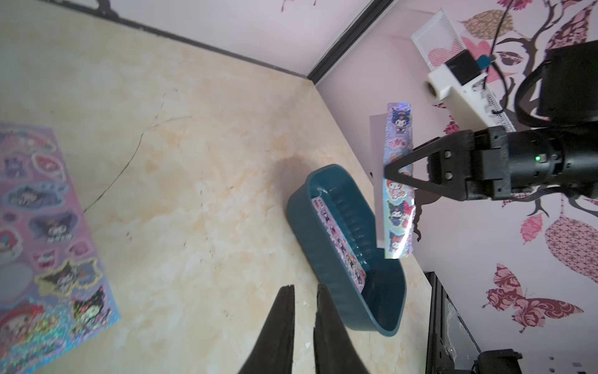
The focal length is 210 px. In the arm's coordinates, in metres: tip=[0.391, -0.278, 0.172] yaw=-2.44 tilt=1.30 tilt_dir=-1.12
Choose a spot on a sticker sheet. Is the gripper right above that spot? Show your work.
Sticker sheet: at (57, 301)
Where the gripper would land: (182, 338)
Error right in the image ≈ -0.090 m
Error up in the image ≈ 0.012 m
Image right, in the arm's axes = (cos(yaw), sin(yaw)) = (cos(-2.44), sin(-2.44)) = (-0.764, -0.645)
Image up, in the arm's axes = (-sin(yaw), cos(yaw)) = (0.645, -0.764)
Move = error right × image right + error up × image up = -0.090 × (-0.764, -0.645) + 0.012 × (0.645, -0.764) = (0.076, 0.049) m
Target = tip + move = (0.391, -0.278) + (0.076, 0.049) = (0.467, -0.229) m
Distance to move = √(0.076² + 0.049²) = 0.090 m
Lined up (within 0.02 m)? 0.090 ≥ 0.02, so no
